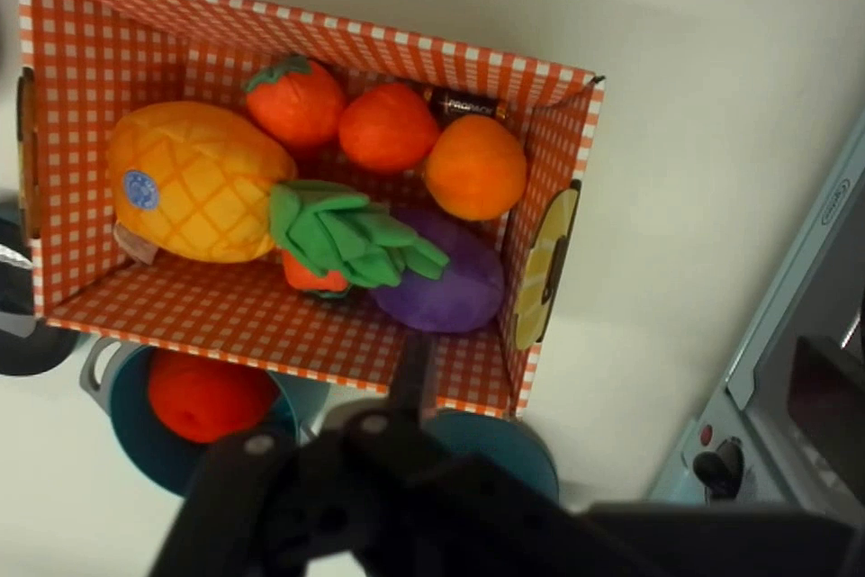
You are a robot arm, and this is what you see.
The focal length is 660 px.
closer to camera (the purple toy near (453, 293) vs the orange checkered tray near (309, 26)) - the orange checkered tray
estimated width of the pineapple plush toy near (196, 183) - 3 inches
